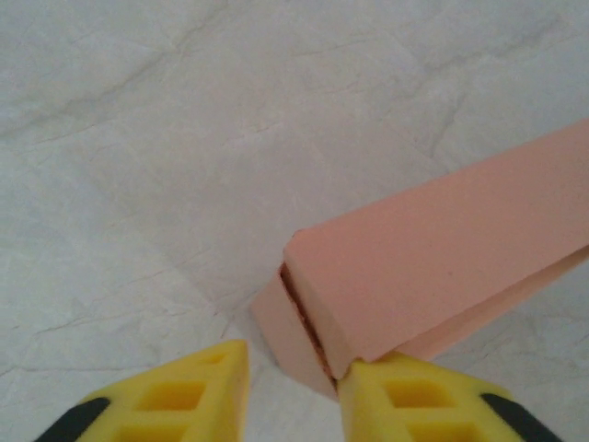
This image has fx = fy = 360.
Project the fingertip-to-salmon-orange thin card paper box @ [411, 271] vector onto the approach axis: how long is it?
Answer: 0.6 cm
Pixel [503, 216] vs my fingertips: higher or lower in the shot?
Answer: higher
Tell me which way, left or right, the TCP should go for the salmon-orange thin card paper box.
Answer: right
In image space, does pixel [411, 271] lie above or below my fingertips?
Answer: above
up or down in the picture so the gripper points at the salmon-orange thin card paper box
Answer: up
